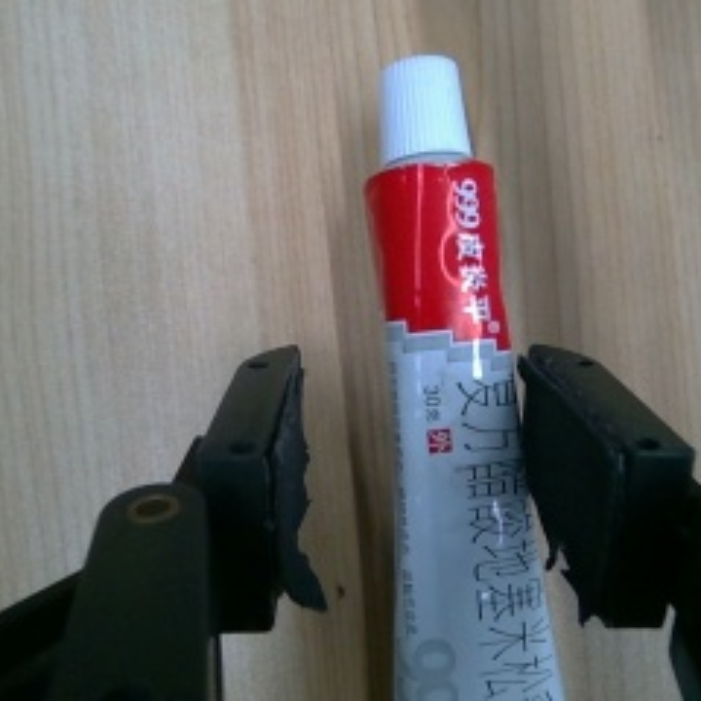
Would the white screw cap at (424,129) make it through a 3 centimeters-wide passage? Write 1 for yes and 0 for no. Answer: 1
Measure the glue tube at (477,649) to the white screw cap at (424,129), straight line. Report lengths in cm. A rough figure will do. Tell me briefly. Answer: That's roughly 8 centimeters.
